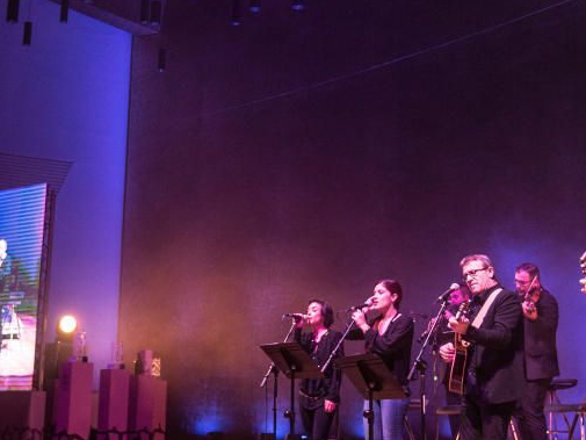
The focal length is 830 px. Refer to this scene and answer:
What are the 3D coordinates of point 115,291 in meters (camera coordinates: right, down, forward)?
(-2.52, 1.03, 11.88)

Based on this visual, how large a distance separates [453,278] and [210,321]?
3637 mm

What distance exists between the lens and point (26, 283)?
9.82m

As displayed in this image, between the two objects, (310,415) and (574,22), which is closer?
(310,415)

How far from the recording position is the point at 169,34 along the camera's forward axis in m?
11.9

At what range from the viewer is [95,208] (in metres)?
12.0

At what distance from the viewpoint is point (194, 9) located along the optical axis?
11458mm

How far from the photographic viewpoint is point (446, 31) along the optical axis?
8.52 meters

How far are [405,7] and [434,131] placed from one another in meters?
1.49

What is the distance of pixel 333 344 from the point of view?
590cm

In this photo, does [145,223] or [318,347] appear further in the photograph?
[145,223]

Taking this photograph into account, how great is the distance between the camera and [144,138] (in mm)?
12032

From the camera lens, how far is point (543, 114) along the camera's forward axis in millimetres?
7618

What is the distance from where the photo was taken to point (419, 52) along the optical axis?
8.75 m

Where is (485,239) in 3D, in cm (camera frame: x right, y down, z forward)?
(182, 19, 778)

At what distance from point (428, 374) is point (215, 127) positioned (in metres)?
4.60

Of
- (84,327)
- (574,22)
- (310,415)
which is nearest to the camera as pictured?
(310,415)

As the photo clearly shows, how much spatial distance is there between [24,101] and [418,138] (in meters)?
6.21

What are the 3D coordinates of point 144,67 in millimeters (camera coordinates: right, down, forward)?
(-2186, -2241, 12368)

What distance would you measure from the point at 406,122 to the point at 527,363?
123 inches

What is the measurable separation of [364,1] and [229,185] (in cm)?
283

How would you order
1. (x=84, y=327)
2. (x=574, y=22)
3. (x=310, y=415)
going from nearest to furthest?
1. (x=310, y=415)
2. (x=574, y=22)
3. (x=84, y=327)

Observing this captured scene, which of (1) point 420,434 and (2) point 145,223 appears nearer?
(1) point 420,434
